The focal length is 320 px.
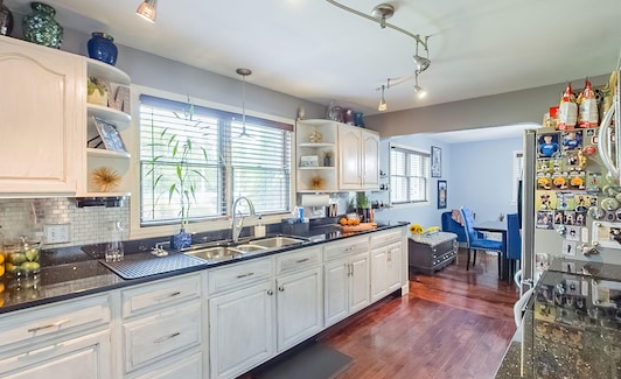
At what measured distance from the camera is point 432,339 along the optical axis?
2.79 metres

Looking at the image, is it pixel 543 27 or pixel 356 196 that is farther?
pixel 356 196

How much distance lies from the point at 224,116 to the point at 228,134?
0.54 ft

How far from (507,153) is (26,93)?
23.8ft

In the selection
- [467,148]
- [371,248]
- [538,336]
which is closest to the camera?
[538,336]

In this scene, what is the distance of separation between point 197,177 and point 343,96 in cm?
180

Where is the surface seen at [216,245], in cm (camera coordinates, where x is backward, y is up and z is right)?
(-258, -46, -76)

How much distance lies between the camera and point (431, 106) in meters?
3.77

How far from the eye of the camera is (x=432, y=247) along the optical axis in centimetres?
464

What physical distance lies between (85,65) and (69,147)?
466 millimetres

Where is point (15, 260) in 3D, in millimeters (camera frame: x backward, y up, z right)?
(-1672, -376, -1553)

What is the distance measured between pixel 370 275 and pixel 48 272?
8.67 ft

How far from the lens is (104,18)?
187 centimetres

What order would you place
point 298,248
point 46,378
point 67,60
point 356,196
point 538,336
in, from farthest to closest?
point 356,196
point 298,248
point 67,60
point 46,378
point 538,336

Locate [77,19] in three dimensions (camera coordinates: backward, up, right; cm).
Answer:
(-188, 101, -138)

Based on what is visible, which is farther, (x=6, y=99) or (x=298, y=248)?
(x=298, y=248)

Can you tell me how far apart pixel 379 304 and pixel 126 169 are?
113 inches

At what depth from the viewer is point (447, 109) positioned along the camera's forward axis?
366 cm

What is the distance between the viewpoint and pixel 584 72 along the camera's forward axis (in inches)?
107

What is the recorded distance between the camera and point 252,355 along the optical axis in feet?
7.24

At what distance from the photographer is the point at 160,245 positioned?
237cm

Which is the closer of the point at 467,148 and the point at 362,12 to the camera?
the point at 362,12

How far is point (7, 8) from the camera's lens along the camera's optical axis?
5.35 ft
